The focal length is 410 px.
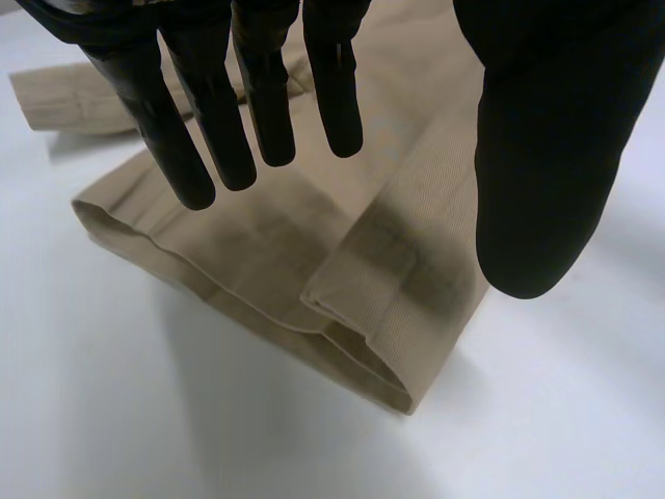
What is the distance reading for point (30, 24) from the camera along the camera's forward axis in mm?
578
